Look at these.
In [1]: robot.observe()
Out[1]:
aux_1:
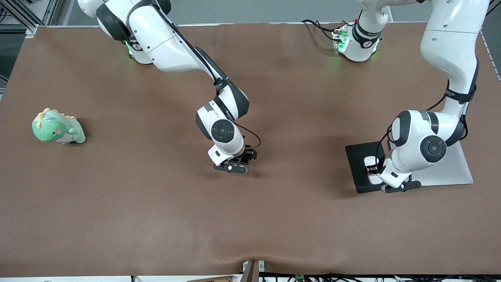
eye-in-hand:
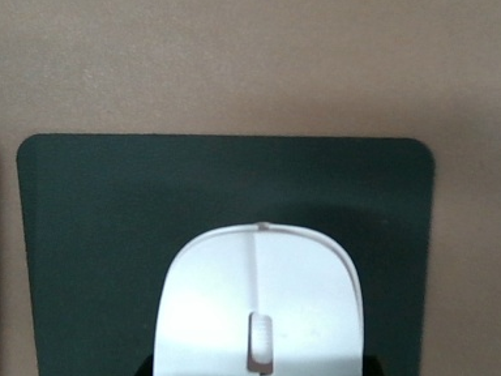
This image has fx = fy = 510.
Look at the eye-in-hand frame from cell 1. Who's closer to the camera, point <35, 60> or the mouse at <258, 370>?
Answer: The mouse at <258, 370>
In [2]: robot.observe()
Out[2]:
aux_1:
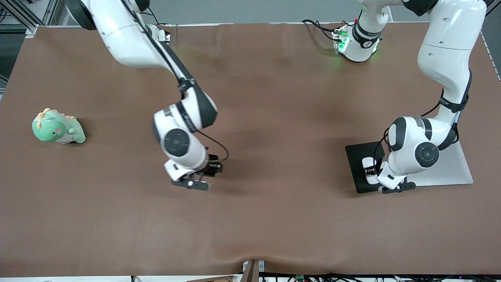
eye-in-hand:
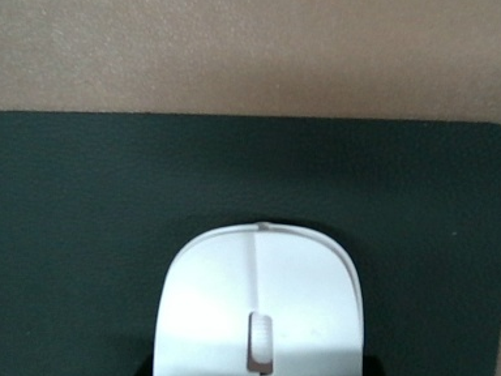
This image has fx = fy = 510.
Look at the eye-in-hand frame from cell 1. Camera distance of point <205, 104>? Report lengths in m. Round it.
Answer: 0.19 metres
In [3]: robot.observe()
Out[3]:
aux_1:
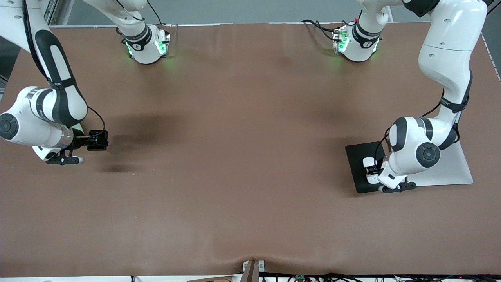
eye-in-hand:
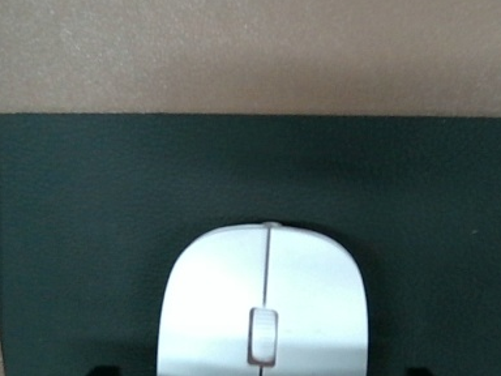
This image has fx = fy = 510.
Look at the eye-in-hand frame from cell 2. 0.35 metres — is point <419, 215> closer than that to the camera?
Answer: Yes
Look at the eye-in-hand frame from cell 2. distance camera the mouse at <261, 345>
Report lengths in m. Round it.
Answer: 0.13 metres
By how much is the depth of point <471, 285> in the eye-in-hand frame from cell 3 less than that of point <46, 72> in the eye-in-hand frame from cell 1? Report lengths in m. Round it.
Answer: 0.05 metres
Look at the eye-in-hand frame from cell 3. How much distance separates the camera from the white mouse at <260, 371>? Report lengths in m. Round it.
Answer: 0.14 metres
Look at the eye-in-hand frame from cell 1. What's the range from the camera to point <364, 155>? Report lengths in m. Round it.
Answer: 0.19 metres
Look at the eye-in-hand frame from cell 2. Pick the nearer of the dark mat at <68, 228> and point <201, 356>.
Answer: Point <201, 356>
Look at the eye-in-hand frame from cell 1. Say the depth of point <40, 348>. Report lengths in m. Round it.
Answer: 0.22 metres
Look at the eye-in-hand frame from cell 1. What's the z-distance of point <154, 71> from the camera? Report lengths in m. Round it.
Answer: 0.19 metres
